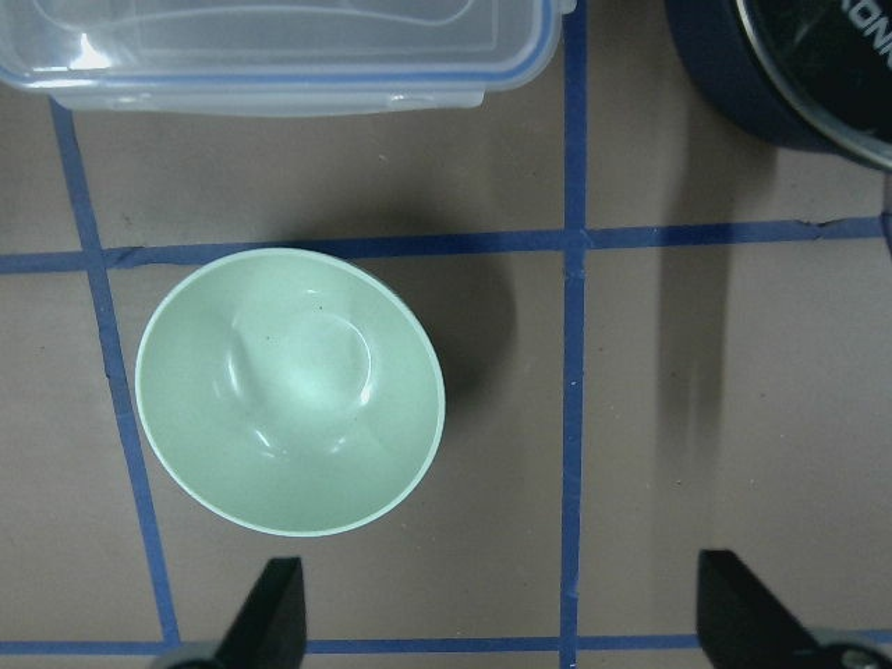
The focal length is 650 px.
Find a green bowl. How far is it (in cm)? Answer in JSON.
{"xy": [293, 397], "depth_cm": 33.0}
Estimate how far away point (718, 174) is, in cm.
29.8
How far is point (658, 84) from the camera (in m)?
0.288
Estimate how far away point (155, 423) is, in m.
0.287
